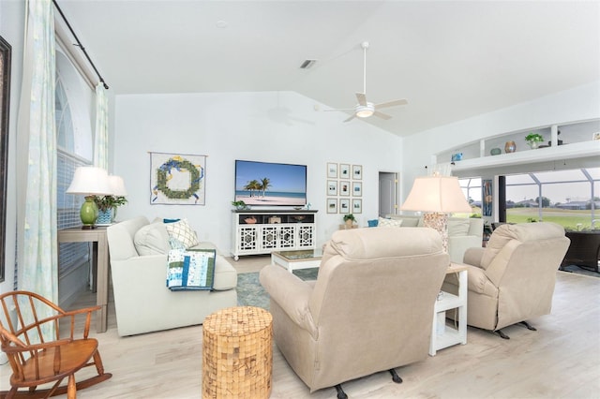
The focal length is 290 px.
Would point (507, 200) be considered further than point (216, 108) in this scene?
Yes

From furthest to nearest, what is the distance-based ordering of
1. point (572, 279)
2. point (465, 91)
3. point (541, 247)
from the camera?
point (465, 91)
point (572, 279)
point (541, 247)

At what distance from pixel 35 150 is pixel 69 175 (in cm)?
156

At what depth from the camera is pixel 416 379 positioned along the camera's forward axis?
179 centimetres

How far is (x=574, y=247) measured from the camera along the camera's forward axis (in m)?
4.92

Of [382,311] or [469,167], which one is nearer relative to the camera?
[382,311]

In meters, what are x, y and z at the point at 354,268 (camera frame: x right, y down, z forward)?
(0.27, 0.34, 1.41)

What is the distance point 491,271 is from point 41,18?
385 cm

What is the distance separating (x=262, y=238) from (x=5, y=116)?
4129 mm

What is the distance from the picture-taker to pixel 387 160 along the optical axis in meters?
7.63

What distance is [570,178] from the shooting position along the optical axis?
24.2ft

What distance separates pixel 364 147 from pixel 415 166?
143cm

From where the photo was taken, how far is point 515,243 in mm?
2186

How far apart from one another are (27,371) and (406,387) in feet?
6.45

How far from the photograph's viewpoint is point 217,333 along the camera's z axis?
4.73 ft

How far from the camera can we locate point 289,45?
4.06 metres

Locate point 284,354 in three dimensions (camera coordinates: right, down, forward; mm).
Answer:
(-104, 1040, 1930)

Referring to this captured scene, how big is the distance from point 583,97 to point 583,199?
4.20m

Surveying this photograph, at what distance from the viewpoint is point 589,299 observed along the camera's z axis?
332 cm

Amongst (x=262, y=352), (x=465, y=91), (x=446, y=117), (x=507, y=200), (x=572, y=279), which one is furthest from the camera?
(x=507, y=200)

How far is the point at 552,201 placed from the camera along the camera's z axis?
25.7 feet

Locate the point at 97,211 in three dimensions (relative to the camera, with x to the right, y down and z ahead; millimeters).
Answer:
(-2046, 119, 2916)

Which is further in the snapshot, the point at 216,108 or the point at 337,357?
the point at 216,108
